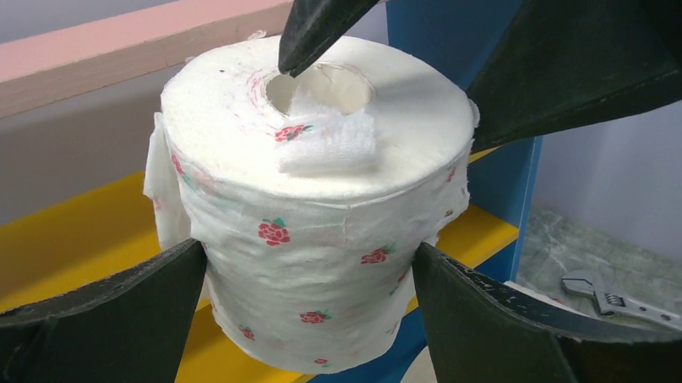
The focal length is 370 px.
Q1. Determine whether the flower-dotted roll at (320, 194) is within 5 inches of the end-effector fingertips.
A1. yes

